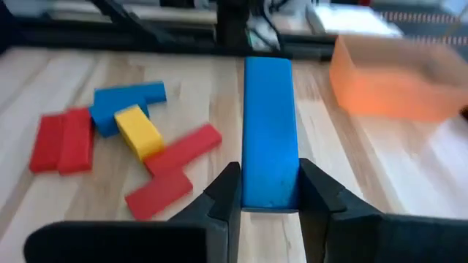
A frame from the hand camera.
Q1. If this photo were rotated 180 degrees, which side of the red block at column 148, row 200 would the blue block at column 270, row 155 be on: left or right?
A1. left

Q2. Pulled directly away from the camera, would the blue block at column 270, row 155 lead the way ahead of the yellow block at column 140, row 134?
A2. no

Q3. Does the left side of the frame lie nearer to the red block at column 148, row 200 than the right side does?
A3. yes

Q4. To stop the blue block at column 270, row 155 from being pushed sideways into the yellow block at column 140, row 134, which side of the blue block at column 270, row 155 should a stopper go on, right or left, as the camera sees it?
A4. left

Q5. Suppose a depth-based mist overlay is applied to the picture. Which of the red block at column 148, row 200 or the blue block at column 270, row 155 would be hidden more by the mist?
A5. the red block

